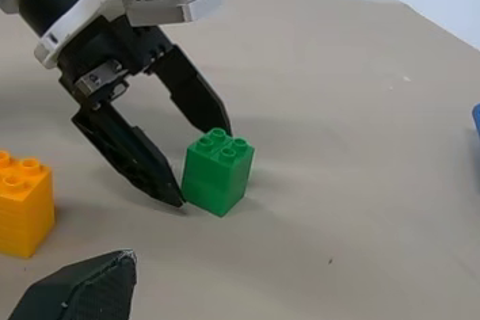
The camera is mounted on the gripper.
The green cube at <217, 163> measures 3.6 centimeters across.
The actual distance between the green cube at <217, 163> and the yellow-orange cube at <7, 195> is close to 10.7 centimeters.
In camera coordinates, the green cube at <217, 163> has a depth of 29.4 centimeters.
